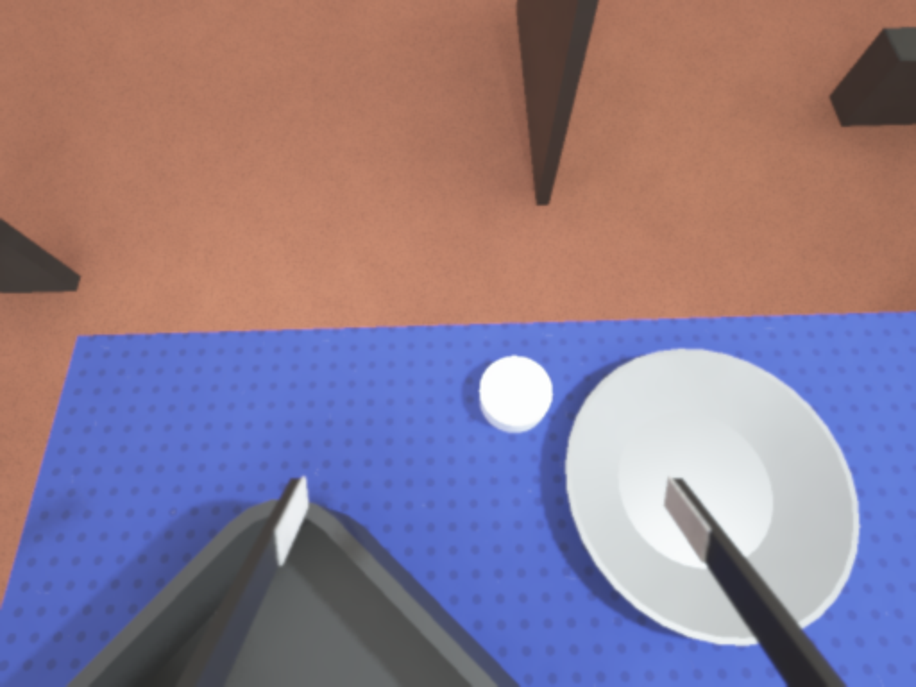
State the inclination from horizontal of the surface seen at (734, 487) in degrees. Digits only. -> 0
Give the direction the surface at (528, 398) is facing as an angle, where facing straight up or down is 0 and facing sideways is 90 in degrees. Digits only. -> 0
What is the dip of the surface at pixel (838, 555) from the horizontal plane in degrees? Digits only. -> 34
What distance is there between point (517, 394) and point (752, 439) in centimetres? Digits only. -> 15
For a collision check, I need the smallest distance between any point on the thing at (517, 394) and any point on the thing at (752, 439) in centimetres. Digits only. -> 2
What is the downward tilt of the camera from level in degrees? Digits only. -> 68
